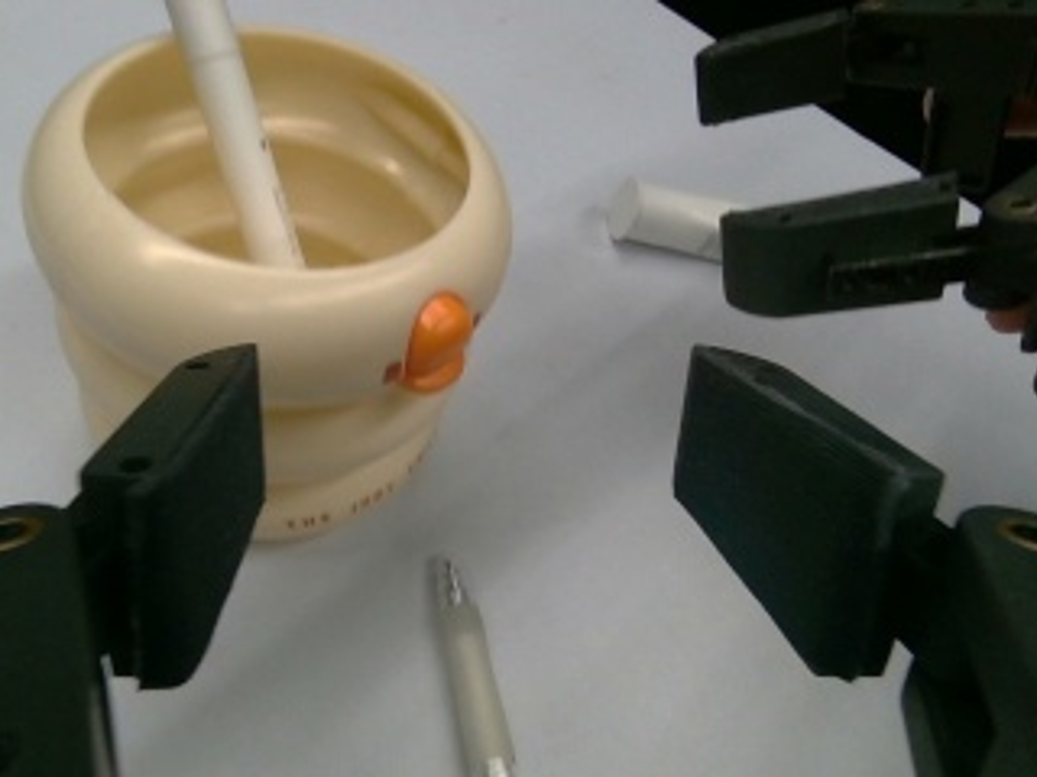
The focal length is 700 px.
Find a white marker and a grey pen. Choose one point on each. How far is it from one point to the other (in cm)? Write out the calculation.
White marker: at (215, 95), depth: about 14.9 cm
Grey pen: at (468, 658), depth: about 18.1 cm
Offset across the image: about 14.4 cm
Depth offset = 18.1 - 14.9 = 3.2 cm
Total distance = sqrt(offset across the image^2 + depth offset^2) = sqrt(14.4^2 + 3.2^2) = 14.8 cm
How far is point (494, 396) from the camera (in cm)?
24.0
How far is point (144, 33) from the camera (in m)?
0.31
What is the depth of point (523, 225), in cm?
29.5
